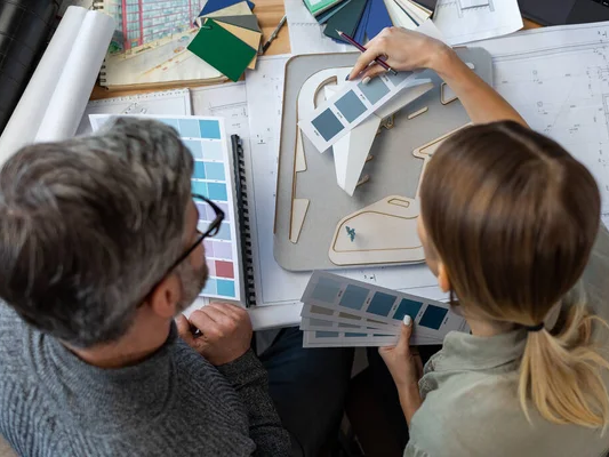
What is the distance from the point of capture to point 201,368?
979mm

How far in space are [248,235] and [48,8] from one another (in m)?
0.61

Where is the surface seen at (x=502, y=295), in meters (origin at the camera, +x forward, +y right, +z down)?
(0.71, 0.24, 0.08)

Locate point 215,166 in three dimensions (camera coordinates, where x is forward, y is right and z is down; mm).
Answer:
(1114, -170, -119)

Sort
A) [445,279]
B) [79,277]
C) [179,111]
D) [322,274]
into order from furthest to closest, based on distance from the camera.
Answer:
[179,111]
[322,274]
[445,279]
[79,277]

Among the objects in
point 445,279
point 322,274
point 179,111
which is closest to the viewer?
point 445,279

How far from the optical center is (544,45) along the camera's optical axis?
1230 mm

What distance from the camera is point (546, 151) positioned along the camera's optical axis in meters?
0.69

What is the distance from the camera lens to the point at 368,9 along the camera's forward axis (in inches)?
49.0

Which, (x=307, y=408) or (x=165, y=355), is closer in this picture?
(x=165, y=355)

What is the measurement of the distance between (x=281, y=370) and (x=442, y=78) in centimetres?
70

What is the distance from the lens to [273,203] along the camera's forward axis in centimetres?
117

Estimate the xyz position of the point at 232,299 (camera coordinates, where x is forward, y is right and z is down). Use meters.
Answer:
(1.12, -0.14, 0.14)

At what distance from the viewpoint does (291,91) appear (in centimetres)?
120

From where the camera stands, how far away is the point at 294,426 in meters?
1.17

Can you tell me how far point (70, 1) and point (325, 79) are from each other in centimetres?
59

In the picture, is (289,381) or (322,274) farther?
(289,381)

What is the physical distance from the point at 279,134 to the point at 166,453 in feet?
2.12

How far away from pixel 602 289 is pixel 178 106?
2.83 feet

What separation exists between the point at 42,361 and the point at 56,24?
30.1 inches

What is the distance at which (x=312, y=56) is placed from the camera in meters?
1.21

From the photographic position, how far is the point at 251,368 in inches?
43.1
